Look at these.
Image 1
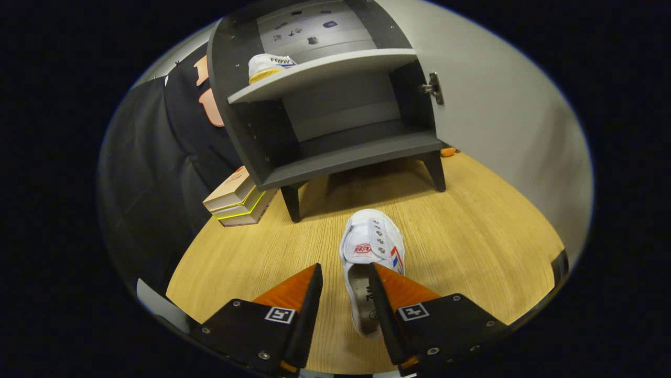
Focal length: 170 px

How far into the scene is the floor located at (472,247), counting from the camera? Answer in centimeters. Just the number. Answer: 17.7
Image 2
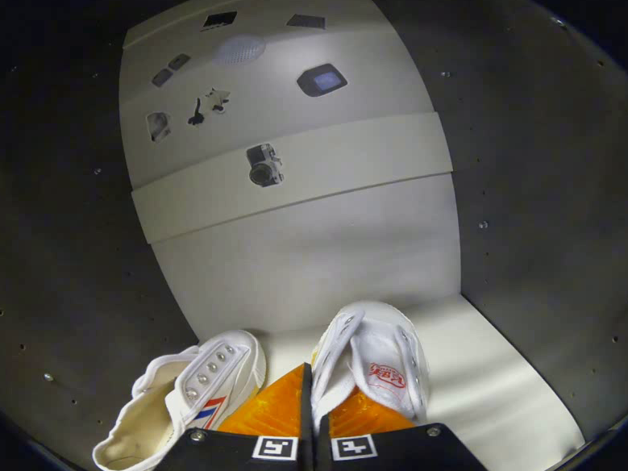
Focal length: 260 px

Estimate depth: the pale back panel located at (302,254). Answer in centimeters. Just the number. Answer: 25.3
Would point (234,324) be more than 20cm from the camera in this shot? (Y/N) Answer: Y
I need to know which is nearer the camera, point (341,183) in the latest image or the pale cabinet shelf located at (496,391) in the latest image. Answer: pale cabinet shelf located at (496,391) in the latest image
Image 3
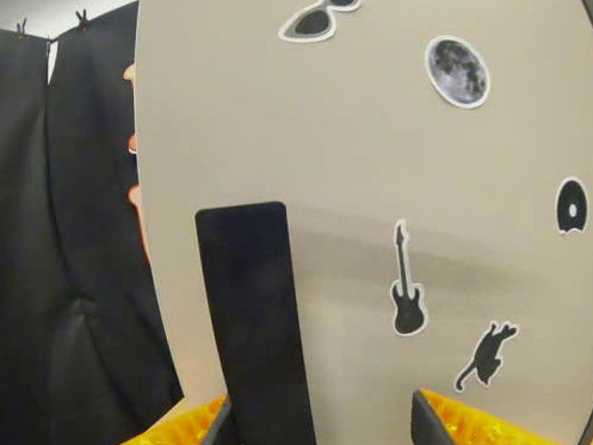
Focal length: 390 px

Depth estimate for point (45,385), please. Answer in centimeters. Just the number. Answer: 75.7
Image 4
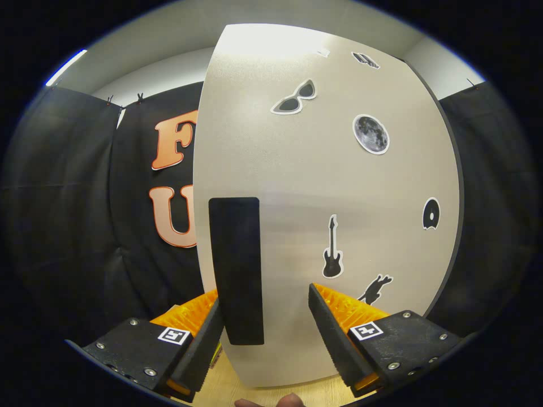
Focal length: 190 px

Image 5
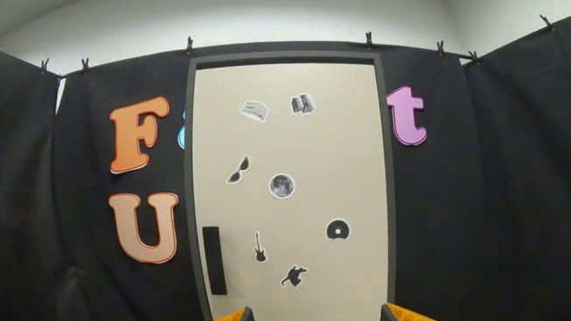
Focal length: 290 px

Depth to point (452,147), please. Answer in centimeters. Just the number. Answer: 101.5
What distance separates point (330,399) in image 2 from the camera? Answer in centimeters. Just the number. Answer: 9.4
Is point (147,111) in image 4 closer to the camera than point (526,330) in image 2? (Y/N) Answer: N
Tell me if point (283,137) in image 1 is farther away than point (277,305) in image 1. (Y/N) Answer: Y
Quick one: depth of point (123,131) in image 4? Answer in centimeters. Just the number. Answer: 68.1
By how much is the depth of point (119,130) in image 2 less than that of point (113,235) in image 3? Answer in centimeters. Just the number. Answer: 65.3
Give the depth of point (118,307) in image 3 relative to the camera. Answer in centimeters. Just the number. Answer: 87.8
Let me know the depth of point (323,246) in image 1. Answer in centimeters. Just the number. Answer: 27.9
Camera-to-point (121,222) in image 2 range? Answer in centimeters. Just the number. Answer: 21.7
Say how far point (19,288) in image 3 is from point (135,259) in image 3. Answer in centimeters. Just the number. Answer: 33.1
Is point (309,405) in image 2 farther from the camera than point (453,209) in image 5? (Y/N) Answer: N
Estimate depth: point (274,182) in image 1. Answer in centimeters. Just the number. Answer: 27.8
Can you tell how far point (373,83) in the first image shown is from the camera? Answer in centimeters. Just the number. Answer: 39.4
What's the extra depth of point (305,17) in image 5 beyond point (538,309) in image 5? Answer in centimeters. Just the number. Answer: 63.8
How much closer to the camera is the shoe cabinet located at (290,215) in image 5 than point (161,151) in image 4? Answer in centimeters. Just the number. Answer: 23.2
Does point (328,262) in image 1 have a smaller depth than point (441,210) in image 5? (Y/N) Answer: Y
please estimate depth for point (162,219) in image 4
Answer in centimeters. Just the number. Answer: 64.4
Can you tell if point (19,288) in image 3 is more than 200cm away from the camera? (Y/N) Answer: N
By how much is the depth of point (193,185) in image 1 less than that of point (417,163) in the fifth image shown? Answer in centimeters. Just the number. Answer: 35.7
